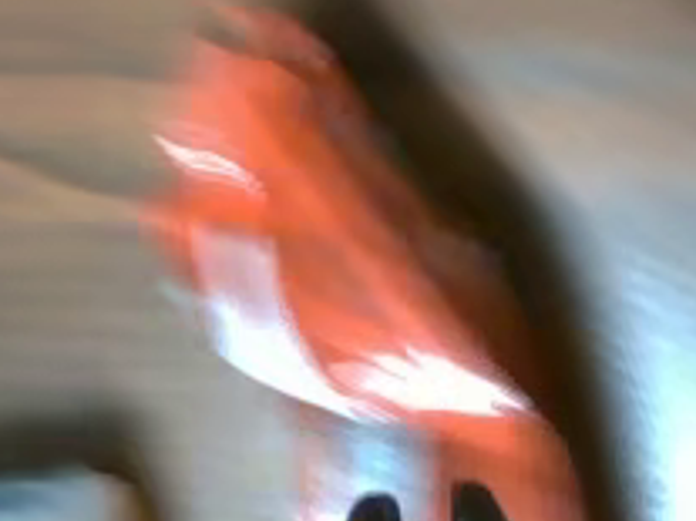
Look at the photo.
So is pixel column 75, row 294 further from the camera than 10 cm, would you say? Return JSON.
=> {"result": true}
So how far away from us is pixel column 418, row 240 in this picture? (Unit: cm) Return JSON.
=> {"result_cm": 15}
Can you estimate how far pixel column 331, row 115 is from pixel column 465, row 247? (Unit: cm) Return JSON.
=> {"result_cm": 3}
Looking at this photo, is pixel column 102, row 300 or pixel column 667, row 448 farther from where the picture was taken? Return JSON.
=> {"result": "pixel column 102, row 300"}
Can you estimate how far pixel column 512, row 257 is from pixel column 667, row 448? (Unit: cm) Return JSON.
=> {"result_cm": 4}
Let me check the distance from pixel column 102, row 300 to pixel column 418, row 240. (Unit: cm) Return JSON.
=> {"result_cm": 6}
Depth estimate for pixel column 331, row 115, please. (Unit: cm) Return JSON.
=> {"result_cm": 15}
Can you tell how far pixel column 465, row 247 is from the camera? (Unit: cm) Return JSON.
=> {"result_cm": 16}
